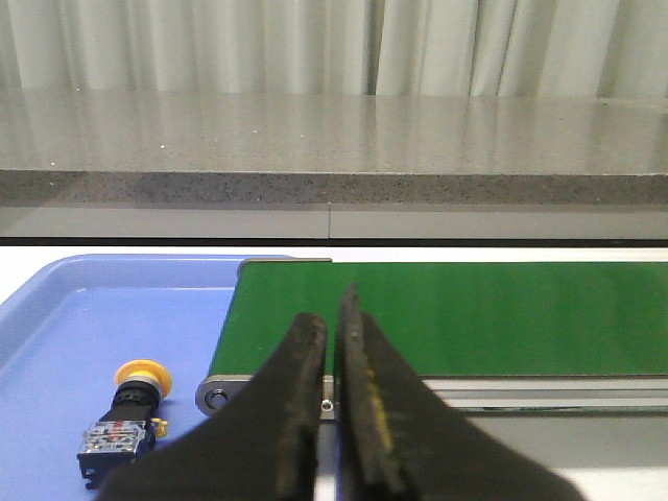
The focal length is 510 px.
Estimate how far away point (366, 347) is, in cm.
9.7
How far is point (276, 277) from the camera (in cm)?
41.4
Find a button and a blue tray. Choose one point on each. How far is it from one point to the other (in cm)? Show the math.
Button: pixel (128, 419), depth ≈ 32.0 cm
Blue tray: pixel (73, 334), depth ≈ 45.4 cm
Difference in the image plane ≈ 10.5 cm
Depth difference = 45.4 - 32.0 = 13.4 cm
Straight-line distance = √(difference in the image plane² + depth difference²) = √(10.5² + 13.4²) = 17.0 cm
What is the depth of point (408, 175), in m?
0.599
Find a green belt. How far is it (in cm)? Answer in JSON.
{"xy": [459, 314], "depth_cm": 36.5}
